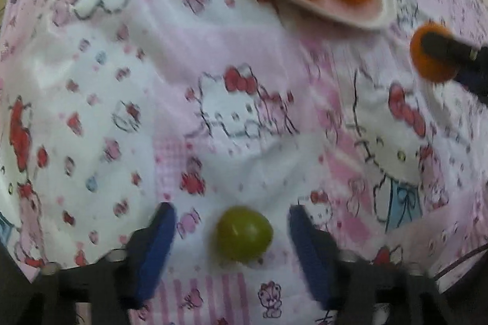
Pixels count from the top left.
The horizontal direction the green fruit @ (244, 234) must move in the image to reach the pink Hello Kitty cloth @ (154, 75) is left.
the depth move for the green fruit @ (244, 234) to reach the white plate @ (378, 11), relative to the camera, is farther
Relative to the white plate @ (378, 11), the pink Hello Kitty cloth @ (154, 75) is, in the camera's directions, 20.6 centimetres to the left, 9.8 centimetres down and 4.5 centimetres back.
Sliding the pink Hello Kitty cloth @ (154, 75) over to the green fruit @ (244, 234) would move it in the image in this vertical direction: down.
